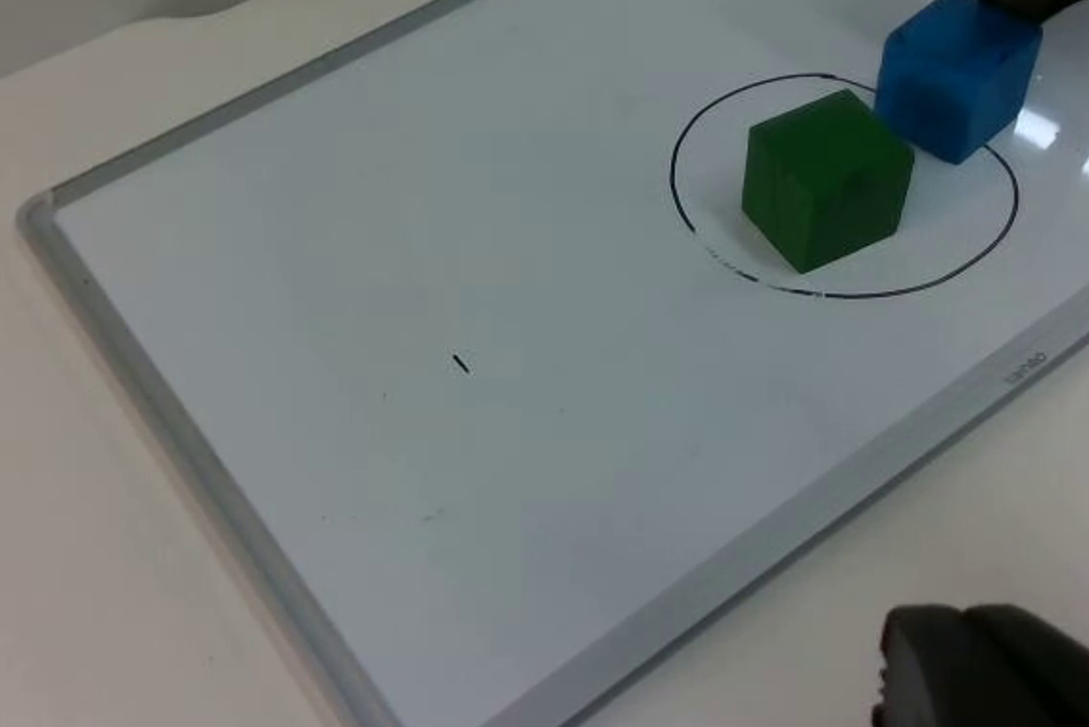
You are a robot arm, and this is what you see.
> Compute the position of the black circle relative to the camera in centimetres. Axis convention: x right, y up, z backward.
(18.0, 3.4, -50.4)
